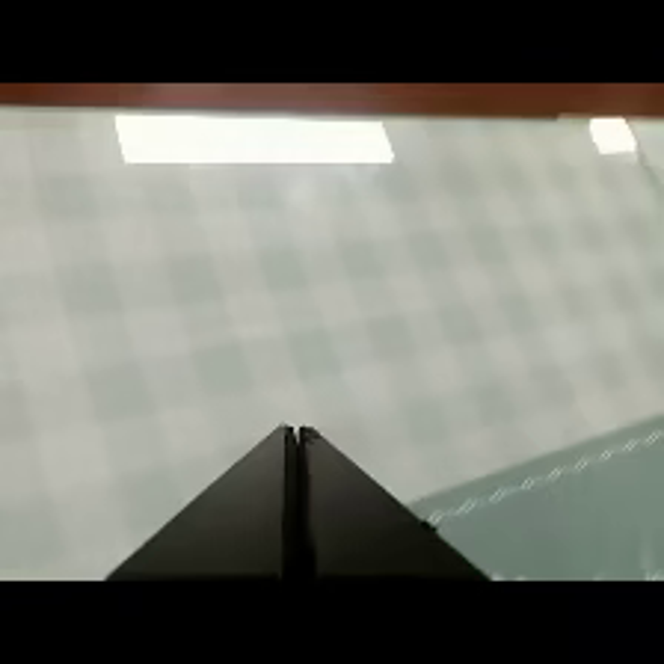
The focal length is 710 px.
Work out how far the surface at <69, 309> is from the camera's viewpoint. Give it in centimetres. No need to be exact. It's 47 cm away.
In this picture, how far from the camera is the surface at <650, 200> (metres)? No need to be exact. Roughly 0.82 m from the viewpoint.
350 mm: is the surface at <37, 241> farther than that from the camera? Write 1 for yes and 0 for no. 1
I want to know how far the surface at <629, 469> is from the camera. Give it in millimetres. About 650 mm from the camera.
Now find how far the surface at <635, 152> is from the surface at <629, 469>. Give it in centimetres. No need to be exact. 40 cm or so.
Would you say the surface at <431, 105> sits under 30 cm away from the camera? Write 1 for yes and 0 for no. 0
